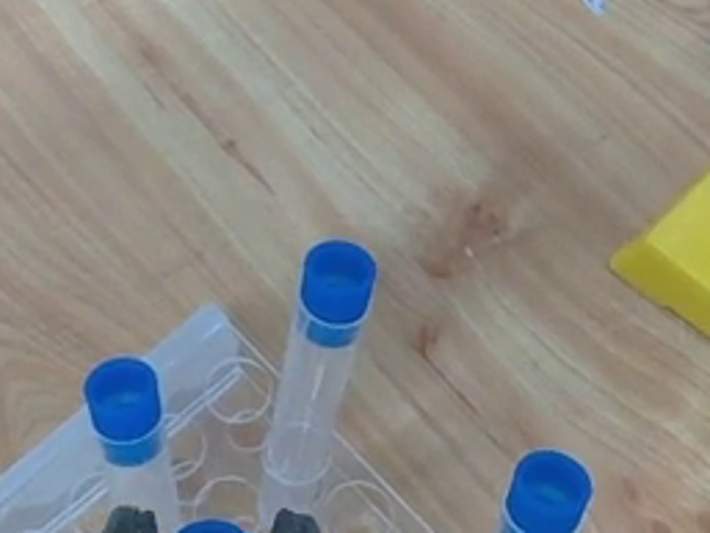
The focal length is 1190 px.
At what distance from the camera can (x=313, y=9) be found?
1.120ft

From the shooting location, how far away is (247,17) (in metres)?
0.341

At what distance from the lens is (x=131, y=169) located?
319 mm

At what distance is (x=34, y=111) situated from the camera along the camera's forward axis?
328 millimetres

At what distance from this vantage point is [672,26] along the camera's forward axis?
336 millimetres

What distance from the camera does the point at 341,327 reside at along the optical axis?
21.2 cm

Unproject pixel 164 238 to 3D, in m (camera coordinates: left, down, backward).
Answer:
(0.050, -0.007, -0.309)

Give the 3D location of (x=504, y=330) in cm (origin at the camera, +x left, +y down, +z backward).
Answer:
(-3.6, 1.6, -29.5)

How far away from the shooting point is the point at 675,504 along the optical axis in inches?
10.80

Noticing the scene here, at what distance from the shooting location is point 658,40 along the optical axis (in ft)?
1.095

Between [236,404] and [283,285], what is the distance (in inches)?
1.41

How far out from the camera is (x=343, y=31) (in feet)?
1.108

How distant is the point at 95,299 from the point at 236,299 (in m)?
0.036

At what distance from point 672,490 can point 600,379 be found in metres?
0.031

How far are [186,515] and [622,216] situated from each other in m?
0.133

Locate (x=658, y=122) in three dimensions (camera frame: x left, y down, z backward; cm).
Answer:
(-7.9, -3.7, -32.2)
